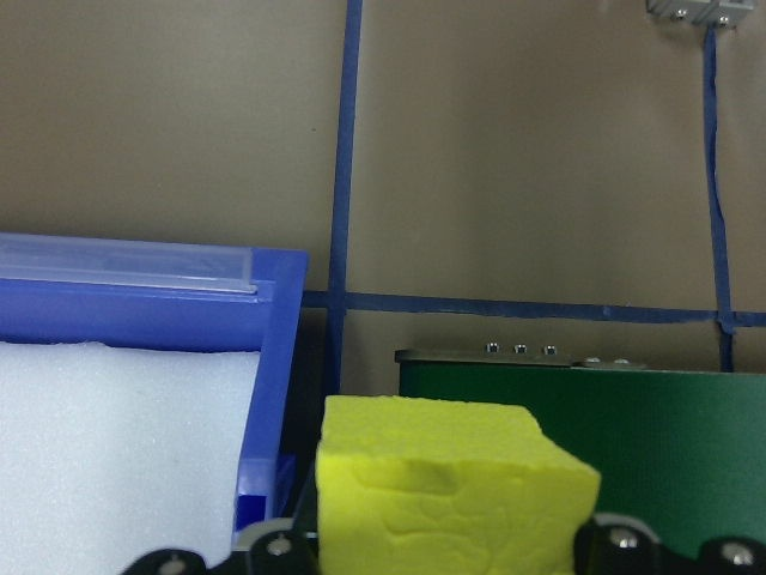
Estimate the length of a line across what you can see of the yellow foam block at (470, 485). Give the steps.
Real span ≈ 5.8 cm
Edge pixels: (317, 485), (599, 485)
Span in the image = 599 - 317 = 282 px
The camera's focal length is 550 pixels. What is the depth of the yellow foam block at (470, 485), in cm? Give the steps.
Distance from the camera = focal length × real span / span in the image = 550 × 5.8 / 282 = 11.3 cm
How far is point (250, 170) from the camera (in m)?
0.334
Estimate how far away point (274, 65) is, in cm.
34.9
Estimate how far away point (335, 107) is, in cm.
34.7
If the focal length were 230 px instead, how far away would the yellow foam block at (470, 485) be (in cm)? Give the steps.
Distance from the camera = focal length × real span / span in the image = 230 × 5.8 / 282 = 4.7 cm
